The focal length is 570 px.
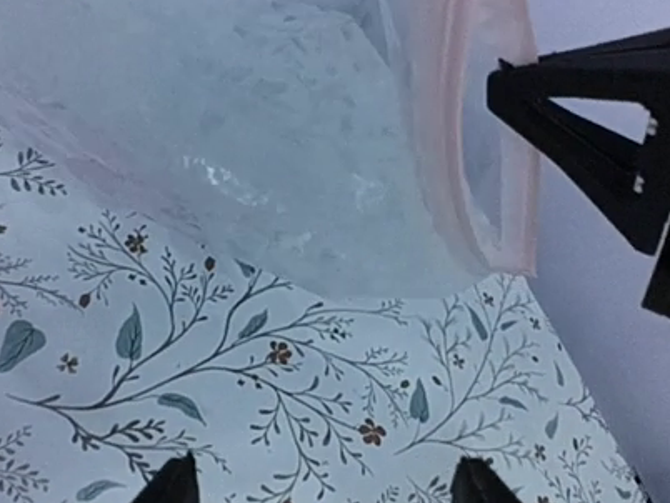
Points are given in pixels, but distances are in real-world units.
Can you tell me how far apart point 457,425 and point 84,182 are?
0.965 ft

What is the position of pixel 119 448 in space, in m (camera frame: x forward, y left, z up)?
(0.250, 0.102, -0.097)

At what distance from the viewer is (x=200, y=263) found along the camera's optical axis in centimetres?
33.7

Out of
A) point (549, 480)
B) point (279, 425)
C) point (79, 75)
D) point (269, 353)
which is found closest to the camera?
point (279, 425)

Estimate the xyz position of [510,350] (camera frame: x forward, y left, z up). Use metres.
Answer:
(0.463, -0.148, -0.085)

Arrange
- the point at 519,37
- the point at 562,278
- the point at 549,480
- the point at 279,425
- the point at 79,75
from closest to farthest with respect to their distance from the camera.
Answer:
the point at 519,37 < the point at 279,425 < the point at 79,75 < the point at 549,480 < the point at 562,278

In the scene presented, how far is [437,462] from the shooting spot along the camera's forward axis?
1.159 ft

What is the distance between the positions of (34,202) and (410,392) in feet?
0.874

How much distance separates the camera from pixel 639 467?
53.2cm

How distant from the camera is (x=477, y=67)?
0.190 metres

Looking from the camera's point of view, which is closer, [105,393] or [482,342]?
[105,393]

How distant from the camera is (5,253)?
0.265 m

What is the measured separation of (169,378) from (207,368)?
0.078ft

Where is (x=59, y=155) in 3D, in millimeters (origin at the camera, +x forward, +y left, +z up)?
(317, 169, 56)

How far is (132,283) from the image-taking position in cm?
30.3

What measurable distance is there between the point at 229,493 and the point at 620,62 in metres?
0.255

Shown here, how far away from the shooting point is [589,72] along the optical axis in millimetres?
157

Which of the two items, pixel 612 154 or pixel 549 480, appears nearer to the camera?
pixel 612 154

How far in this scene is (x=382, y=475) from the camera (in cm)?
32.5

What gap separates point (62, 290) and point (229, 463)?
0.410 ft

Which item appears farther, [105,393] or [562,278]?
[562,278]

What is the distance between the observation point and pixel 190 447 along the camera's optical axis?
27.1 cm

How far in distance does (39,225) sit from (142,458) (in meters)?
0.138
